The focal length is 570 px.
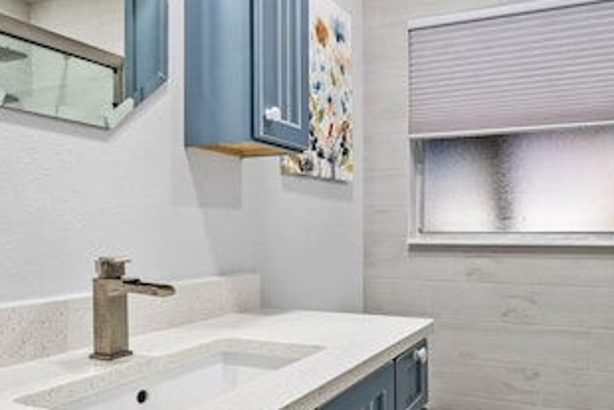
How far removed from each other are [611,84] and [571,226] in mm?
535

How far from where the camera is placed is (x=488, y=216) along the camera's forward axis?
7.29 ft

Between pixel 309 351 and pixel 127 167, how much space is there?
0.61 metres

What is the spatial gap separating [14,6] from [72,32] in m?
0.12

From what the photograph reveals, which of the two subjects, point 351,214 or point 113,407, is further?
point 351,214

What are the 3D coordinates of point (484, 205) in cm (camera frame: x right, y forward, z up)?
(73, 223, 0)

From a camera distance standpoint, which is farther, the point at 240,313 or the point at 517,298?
the point at 517,298

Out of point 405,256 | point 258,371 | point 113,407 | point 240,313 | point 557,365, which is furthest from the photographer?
point 405,256

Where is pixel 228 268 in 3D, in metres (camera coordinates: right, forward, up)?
(-0.21, 1.67, -0.19)

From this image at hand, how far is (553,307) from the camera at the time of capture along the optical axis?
78.1 inches

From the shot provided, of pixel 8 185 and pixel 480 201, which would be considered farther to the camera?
pixel 480 201

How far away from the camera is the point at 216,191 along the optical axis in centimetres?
165

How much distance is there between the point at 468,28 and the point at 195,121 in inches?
50.2

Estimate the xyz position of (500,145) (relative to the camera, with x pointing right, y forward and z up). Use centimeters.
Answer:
(79, 222, 24)

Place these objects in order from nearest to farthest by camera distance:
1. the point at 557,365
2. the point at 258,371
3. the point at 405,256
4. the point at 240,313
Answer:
1. the point at 258,371
2. the point at 240,313
3. the point at 557,365
4. the point at 405,256

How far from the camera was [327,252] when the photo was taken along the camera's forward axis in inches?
84.9

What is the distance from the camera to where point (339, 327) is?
1361 millimetres

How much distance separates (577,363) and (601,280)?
0.32 metres

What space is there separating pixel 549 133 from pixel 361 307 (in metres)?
1.05

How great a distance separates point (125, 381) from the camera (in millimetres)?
1061

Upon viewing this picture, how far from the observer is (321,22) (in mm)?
2154

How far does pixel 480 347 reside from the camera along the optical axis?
2.12 metres

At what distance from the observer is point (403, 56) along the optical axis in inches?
94.4
